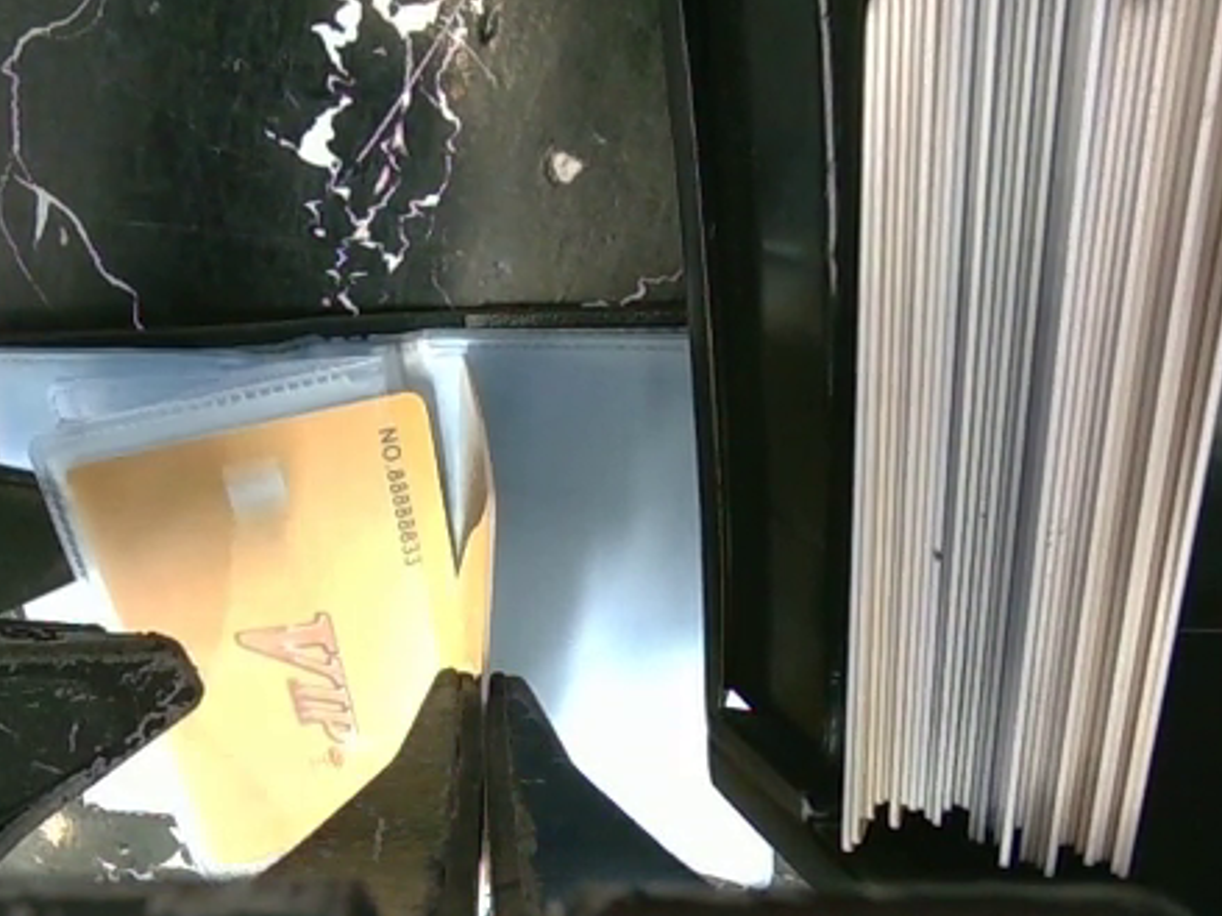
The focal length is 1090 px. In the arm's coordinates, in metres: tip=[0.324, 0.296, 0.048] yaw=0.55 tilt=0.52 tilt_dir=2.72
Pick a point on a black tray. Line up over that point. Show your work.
Black tray: pixel (766, 302)
Going straight down, the gripper lands at: (554, 594)
Offset right in the image ≈ 0.032 m
Offset up in the image ≈ 0.056 m
Image right, in the arm's axes = (cos(yaw), sin(yaw)) = (cos(0.55), sin(0.55)) = (0.853, 0.523)
Image up, in the arm's axes = (-sin(yaw), cos(yaw)) = (-0.523, 0.853)
Move = offset right × image right + offset up × image up = 0.032 × (0.853, 0.523) + 0.056 × (-0.523, 0.853) = (-0.002, 0.065) m
New position = tip + move = (0.324, 0.296) + (-0.002, 0.065) = (0.322, 0.361) m
Length of the move = √((-0.002)² + 0.065²) = 0.065 m
Lined up already (within 0.02 m)? 0.065 ≥ 0.02, so no
